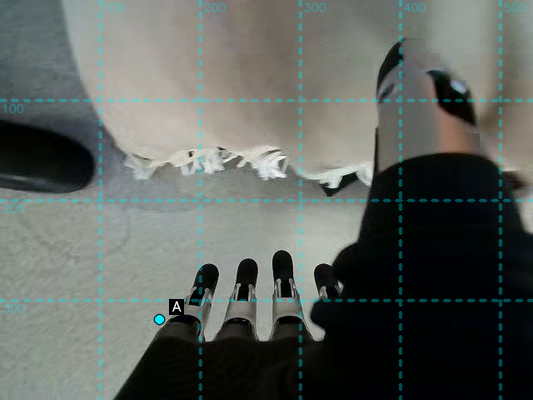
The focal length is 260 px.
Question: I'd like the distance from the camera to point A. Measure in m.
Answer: It's roughly 0.322 m from the lens.

